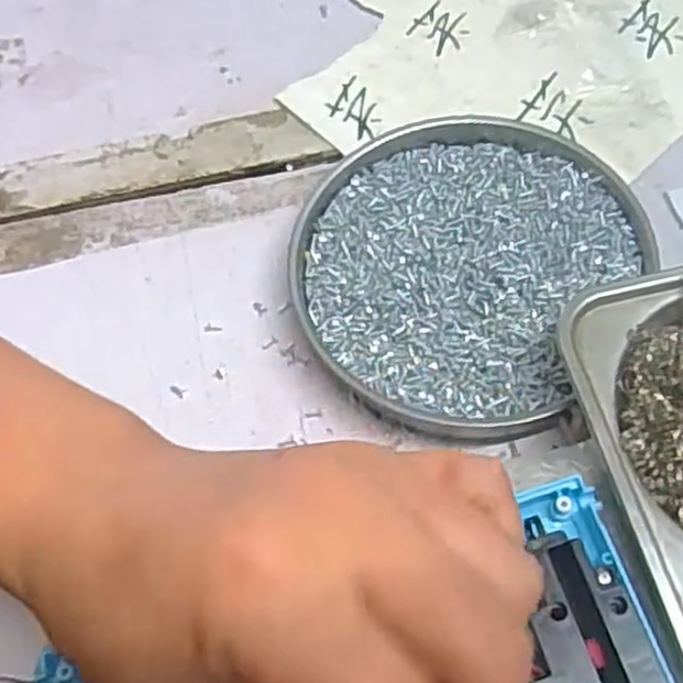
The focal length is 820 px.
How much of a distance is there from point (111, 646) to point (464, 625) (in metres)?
0.073

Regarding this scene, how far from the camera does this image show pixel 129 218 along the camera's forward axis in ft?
1.190

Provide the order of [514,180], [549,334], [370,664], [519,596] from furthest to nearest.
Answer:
[514,180]
[549,334]
[519,596]
[370,664]

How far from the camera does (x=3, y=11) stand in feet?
1.387

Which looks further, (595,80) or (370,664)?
(595,80)

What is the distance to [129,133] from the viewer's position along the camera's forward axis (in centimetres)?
38.1

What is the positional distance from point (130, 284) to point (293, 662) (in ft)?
0.733

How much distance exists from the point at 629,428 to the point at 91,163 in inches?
10.17

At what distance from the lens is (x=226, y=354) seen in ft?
1.075

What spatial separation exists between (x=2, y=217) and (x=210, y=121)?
9.9 centimetres

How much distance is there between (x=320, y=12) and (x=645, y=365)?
0.253 metres

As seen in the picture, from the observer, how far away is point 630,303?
27.3cm

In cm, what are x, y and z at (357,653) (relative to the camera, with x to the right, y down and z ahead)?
(0.3, 5.9, 15.6)

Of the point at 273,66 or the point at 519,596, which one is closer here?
the point at 519,596

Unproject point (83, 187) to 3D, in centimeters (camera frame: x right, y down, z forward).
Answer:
(-11.2, -6.7, 36.8)

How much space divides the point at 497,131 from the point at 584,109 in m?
0.050

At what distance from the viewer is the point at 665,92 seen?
0.359 m

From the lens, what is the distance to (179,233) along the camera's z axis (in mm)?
358

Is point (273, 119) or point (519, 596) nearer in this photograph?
point (519, 596)

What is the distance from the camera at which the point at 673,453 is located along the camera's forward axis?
0.811 feet

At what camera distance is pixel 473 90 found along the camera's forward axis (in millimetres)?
368

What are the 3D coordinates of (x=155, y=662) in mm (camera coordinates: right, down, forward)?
(-37, 65, 172)

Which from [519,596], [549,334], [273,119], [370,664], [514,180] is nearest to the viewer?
[370,664]
